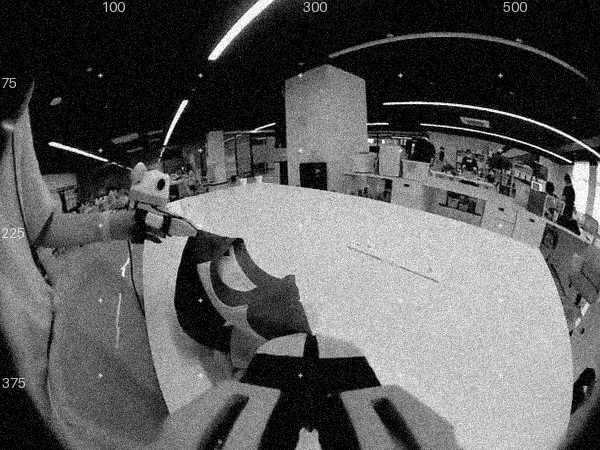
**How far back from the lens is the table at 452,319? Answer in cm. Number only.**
27.2

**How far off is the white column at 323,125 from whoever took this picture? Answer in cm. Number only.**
281.8

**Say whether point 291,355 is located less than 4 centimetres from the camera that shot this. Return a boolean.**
False

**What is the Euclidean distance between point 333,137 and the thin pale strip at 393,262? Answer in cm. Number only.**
272.8

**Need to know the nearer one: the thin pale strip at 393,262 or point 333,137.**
thin pale strip at 393,262

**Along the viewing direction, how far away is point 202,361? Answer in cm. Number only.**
23.5

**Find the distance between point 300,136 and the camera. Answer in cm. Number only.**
315.6

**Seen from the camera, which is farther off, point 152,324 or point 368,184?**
point 368,184

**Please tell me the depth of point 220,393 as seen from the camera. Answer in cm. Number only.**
4.8

